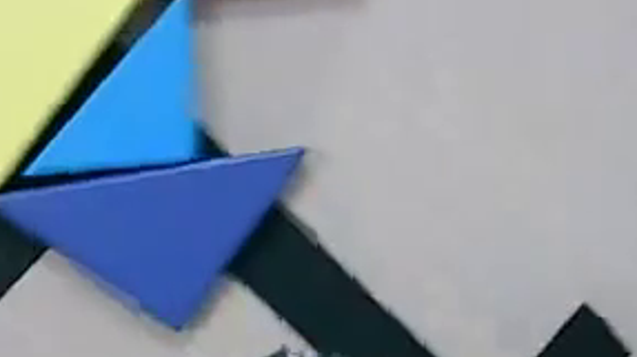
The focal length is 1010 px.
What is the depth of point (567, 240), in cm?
24.0
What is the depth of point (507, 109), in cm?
23.6
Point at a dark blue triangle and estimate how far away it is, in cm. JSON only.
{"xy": [154, 233], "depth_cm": 20.9}
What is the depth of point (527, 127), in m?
0.237
